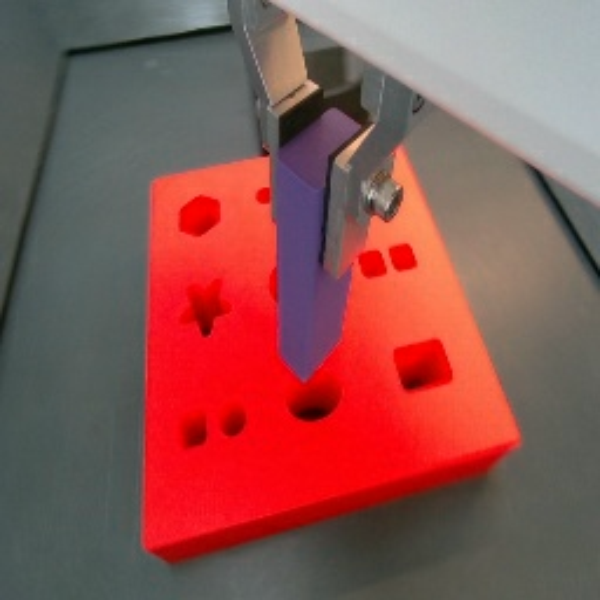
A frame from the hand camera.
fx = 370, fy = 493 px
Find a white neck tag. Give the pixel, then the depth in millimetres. I'd need a view that shows the white neck tag, and this one doesn't.
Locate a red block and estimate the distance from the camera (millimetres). (387, 446), 223 mm
